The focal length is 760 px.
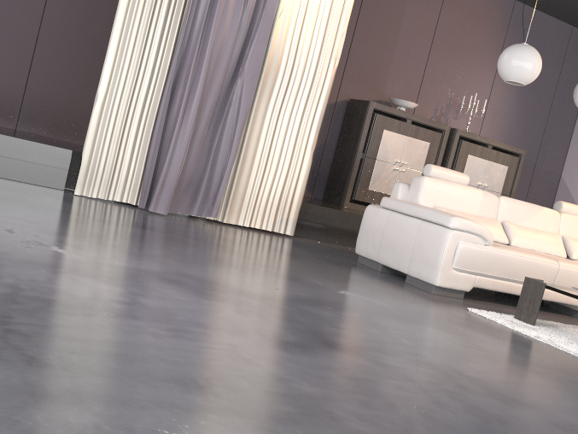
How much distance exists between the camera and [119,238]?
393 centimetres

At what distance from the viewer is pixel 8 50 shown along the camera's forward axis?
5988 millimetres

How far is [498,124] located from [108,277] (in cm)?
678

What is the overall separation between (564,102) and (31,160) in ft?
21.7

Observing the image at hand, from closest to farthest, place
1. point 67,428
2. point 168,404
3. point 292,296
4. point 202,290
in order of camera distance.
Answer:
point 67,428
point 168,404
point 202,290
point 292,296

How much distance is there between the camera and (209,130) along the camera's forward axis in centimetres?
568

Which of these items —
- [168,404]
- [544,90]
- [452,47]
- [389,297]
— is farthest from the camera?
[544,90]

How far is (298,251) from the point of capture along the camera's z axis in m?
5.44

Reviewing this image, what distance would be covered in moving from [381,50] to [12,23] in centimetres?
369

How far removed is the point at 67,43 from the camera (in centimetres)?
621

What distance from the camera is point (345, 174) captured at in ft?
24.7

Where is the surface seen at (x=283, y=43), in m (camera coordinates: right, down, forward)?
(-0.05, -1.37, 5.93)

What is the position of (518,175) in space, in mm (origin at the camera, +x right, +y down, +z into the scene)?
(2561, -466, 8575)

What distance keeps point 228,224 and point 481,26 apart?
4.14 meters

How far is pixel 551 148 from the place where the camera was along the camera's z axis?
9329 mm

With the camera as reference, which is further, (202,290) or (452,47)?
(452,47)

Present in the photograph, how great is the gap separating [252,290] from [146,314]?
3.30 ft

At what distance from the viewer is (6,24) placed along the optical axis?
594cm

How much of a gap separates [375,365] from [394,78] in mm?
5699

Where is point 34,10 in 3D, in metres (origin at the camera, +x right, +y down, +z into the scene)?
(-2.08, -1.68, 6.03)

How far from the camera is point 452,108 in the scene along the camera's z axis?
843 cm

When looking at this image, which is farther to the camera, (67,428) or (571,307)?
(571,307)

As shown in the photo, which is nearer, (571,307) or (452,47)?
(571,307)
